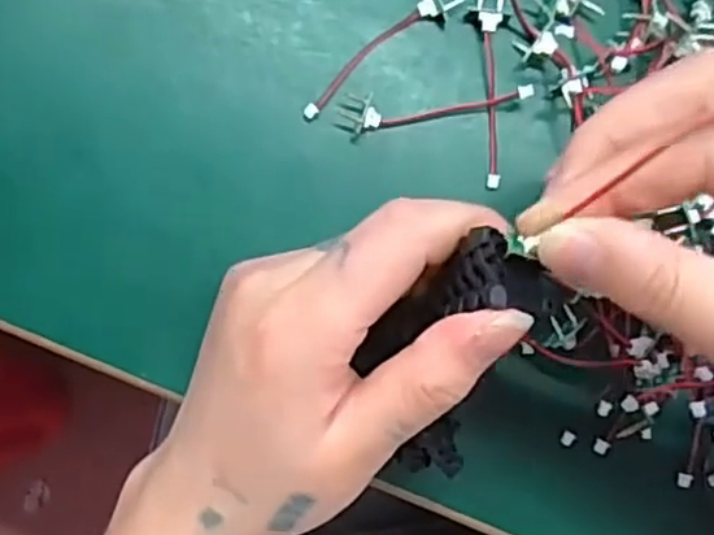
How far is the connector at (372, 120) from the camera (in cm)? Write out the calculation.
Edges: (336, 115), (530, 99)
Physical span: about 6.7 cm
Apparent span = sqrt((530 - 336)^2 + (115 - 99)^2) = 195 px
Focal length: about 810 px
Depth = focal length * physical span / apparent span = 810 * 6.7 / 195 = 27.8 cm
